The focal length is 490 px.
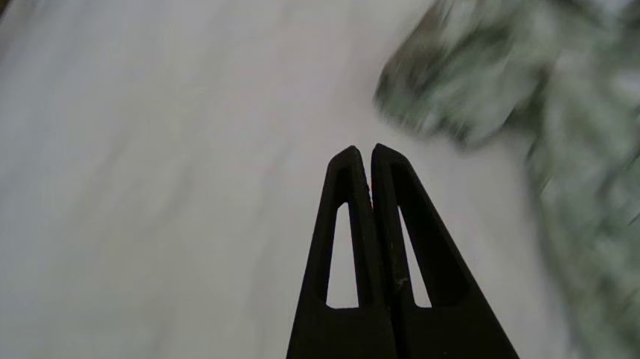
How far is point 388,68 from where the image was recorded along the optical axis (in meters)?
0.369

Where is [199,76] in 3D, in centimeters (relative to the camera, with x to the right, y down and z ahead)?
(-10.3, -8.7, 41.3)

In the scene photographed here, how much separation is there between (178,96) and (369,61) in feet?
0.551

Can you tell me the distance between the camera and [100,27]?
429 mm

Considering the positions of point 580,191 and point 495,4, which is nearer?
point 580,191

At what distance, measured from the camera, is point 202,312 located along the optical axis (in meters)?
0.302

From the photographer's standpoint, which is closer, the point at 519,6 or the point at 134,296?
the point at 134,296

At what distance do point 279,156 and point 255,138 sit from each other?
2.6 cm

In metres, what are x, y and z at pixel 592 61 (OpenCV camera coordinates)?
(0.226, -0.098, 0.398)

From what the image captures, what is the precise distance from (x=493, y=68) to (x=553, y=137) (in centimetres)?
8.5

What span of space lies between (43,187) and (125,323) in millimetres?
125

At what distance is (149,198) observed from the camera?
1.124 ft

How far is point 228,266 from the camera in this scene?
1.047 ft

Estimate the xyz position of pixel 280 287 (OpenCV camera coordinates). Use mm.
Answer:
(-26, 70, 313)

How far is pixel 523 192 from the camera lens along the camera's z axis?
13.76 inches

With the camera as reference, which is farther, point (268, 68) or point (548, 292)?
point (268, 68)

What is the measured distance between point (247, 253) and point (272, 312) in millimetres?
44

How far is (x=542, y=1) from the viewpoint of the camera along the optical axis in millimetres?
420

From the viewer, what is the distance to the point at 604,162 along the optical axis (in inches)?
12.38

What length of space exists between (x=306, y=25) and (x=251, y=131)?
0.139 meters

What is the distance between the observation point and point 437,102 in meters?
0.380
